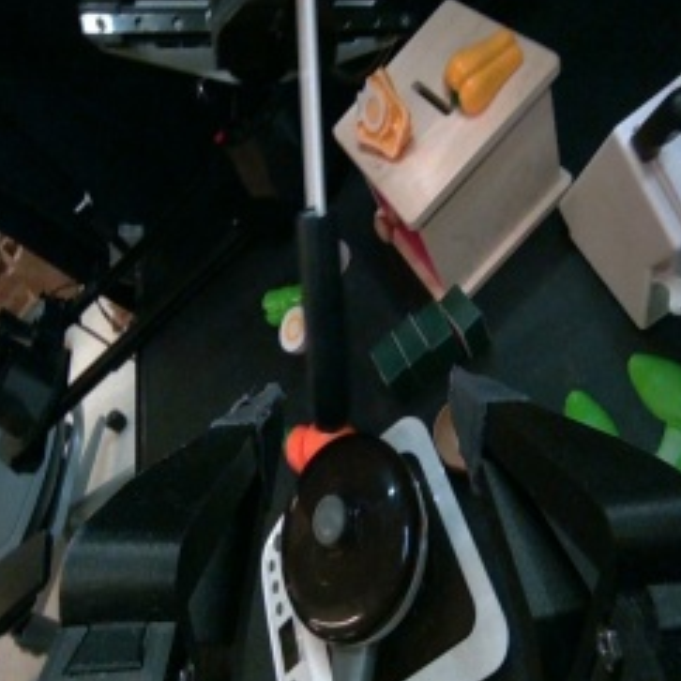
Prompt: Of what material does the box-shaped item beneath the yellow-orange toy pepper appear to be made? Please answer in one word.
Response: Wood

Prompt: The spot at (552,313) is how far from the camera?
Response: 384 millimeters

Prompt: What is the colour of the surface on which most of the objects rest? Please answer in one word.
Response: Black

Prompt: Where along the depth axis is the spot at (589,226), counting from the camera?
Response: 349 millimeters

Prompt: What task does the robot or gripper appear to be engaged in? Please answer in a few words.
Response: Manipulating toy kitchen items

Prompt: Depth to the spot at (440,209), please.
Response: 367 millimeters

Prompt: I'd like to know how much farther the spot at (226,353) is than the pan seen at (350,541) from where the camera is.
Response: 274 millimeters

